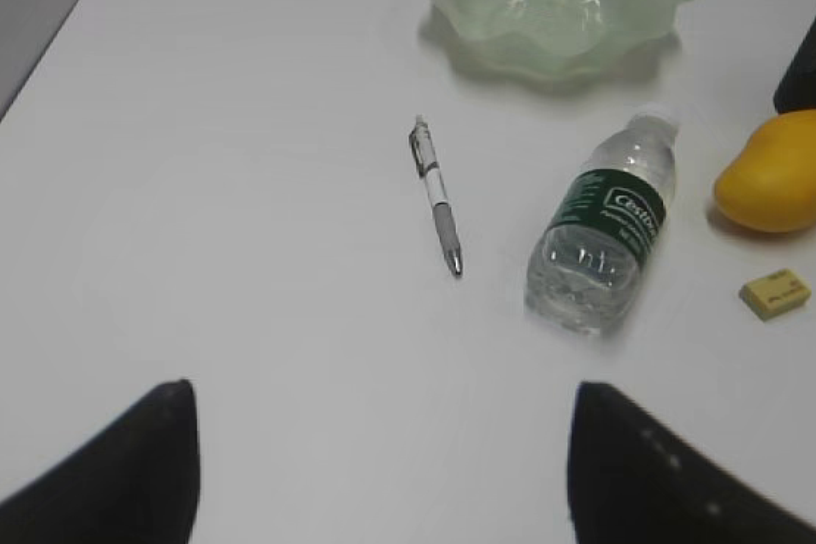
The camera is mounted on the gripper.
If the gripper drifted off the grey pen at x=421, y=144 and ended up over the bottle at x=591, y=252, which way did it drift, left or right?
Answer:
right
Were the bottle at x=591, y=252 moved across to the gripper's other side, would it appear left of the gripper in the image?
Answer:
yes
